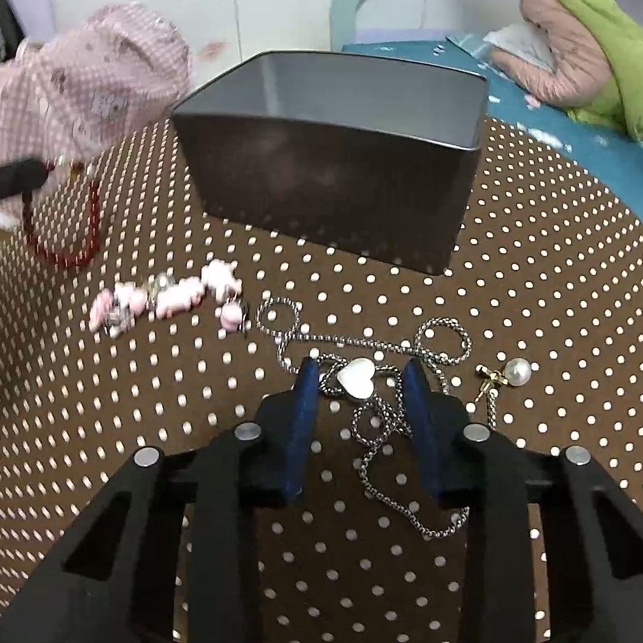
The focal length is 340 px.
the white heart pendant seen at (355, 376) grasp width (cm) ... 1.4
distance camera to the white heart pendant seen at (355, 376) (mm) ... 121
